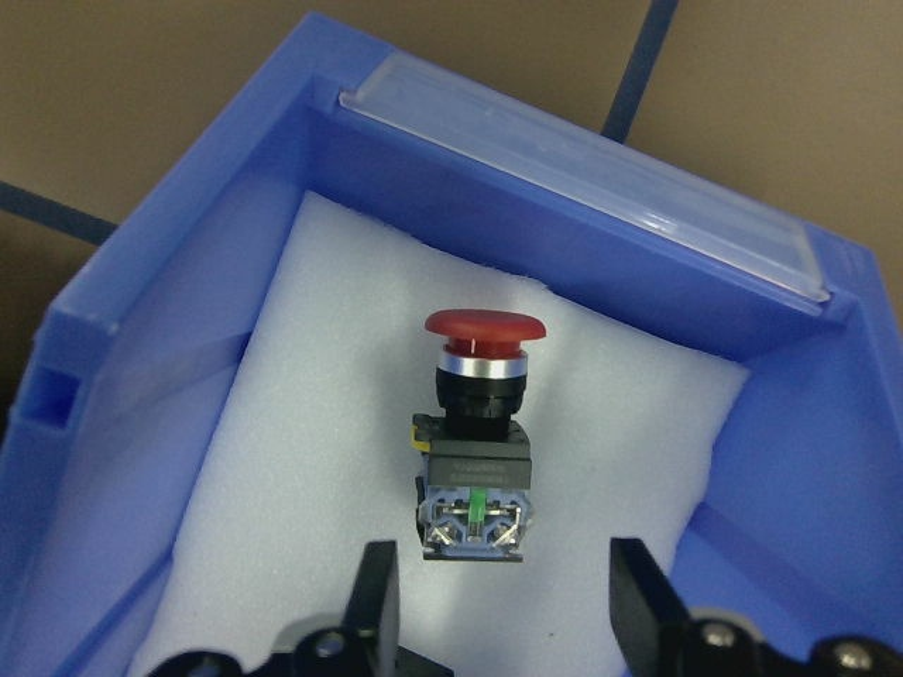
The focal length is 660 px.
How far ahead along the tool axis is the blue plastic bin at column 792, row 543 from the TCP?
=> ~3.4 centimetres
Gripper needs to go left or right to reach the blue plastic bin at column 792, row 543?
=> right
